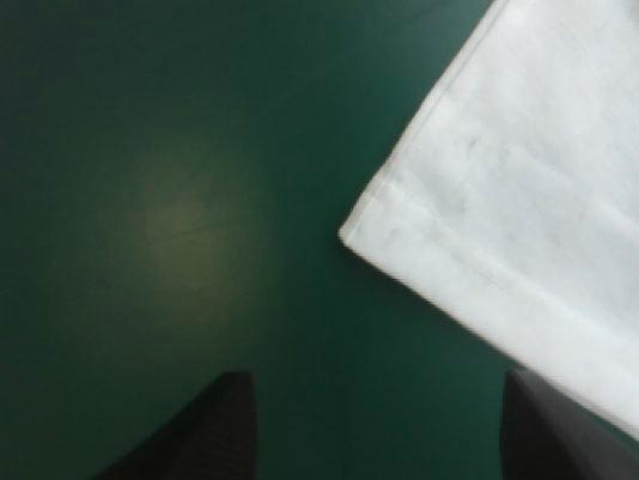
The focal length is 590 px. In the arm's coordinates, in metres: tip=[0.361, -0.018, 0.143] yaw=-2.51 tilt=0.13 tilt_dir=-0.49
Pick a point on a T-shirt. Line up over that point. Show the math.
T-shirt: at (574, 202)
Going straight down, the gripper lands at: (394, 307)
Error right in the image ≈ 0.053 m
Error up in the image ≈ 0.032 m
Image right, in the arm's axes = (cos(yaw), sin(yaw)) = (cos(-2.51), sin(-2.51)) = (-0.807, -0.590)
Image up, in the arm's axes = (-sin(yaw), cos(yaw)) = (0.590, -0.807)
Move = error right × image right + error up × image up = 0.053 × (-0.807, -0.590) + 0.032 × (0.590, -0.807) = (-0.024, -0.057) m
Target = tip + move = (0.361, -0.018) + (-0.024, -0.057) = (0.337, -0.075) m
Distance to move = √((-0.024)² + (-0.057)²) = 0.062 m
Lined up to begin with (within 0.02 m)? 0.062 ≥ 0.02, so no
